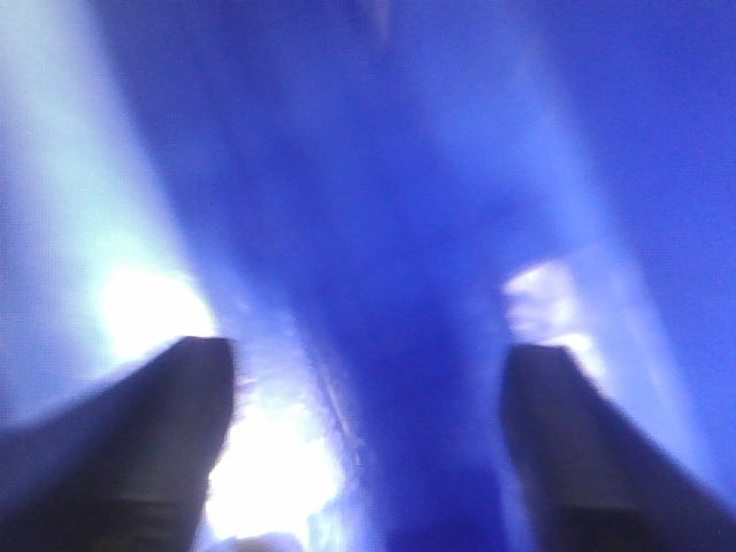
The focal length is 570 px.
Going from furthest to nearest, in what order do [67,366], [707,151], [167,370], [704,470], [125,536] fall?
[67,366] → [704,470] → [707,151] → [167,370] → [125,536]

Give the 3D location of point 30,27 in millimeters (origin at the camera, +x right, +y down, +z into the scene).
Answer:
(-153, -106, 268)

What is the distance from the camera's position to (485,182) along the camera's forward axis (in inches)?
10.62

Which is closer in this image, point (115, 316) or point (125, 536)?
point (125, 536)

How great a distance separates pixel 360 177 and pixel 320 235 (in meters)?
0.034

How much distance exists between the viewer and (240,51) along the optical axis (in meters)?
0.272

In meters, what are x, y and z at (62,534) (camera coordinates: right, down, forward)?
(-0.031, 0.030, 0.061)

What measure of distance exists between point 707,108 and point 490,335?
0.128m

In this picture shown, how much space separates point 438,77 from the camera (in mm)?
275

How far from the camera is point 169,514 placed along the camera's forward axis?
0.082m

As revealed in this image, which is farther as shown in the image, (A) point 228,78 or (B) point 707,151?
(A) point 228,78

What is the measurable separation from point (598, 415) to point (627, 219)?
19.2cm

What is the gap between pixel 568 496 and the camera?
0.239 feet

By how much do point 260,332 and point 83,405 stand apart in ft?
0.584

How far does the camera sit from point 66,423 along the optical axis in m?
0.075

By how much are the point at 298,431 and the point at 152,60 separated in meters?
0.185

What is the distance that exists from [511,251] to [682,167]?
0.084 metres

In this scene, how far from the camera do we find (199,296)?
0.259 metres

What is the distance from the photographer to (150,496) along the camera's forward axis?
7.7 centimetres

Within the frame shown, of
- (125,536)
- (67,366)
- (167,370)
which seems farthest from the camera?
(67,366)

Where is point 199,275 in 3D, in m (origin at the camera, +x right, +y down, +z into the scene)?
(-0.071, 0.011, 0.260)

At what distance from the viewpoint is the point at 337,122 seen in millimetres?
271
